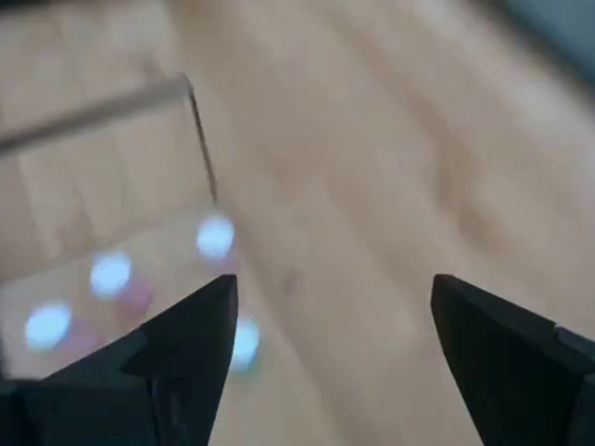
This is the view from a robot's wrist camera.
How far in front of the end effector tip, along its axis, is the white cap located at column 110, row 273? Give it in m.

Close to 0.201 m.

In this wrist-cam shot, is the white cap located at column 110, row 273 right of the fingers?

no

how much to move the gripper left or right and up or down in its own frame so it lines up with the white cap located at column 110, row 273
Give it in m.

The gripper should go 0.175 m to the left and 0.102 m down.

